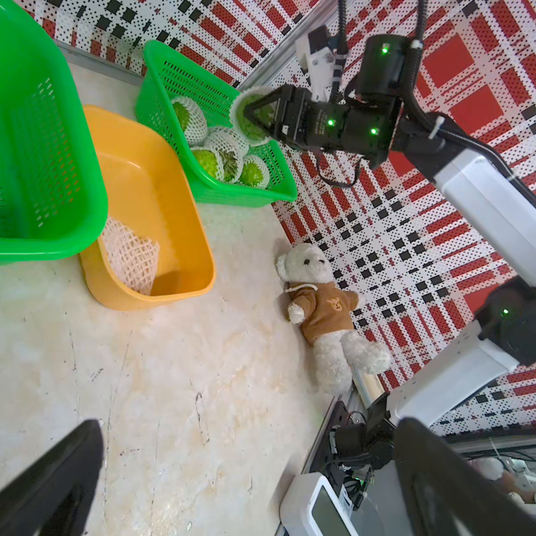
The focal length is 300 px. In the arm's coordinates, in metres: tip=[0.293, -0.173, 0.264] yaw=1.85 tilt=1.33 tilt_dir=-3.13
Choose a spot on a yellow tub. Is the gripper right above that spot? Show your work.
Yellow tub: at (152, 203)
Where the gripper would land: (5, 509)
Error right in the image ≈ 0.025 m
Error up in the image ≈ 0.353 m
Image right, in the arm's axes = (cos(yaw), sin(yaw)) = (cos(1.85), sin(1.85)) = (-0.276, 0.961)
Image up, in the arm's axes = (-sin(yaw), cos(yaw)) = (-0.961, -0.276)
Move = error right × image right + error up × image up = 0.025 × (-0.276, 0.961) + 0.353 × (-0.961, -0.276) = (-0.346, -0.073) m
New position = tip + move = (0.293, -0.173) + (-0.346, -0.073) = (-0.053, -0.246) m
Length of the move = √((-0.346)² + (-0.073)²) = 0.354 m
Lined up (within 0.02 m)? 0.354 ≥ 0.02, so no
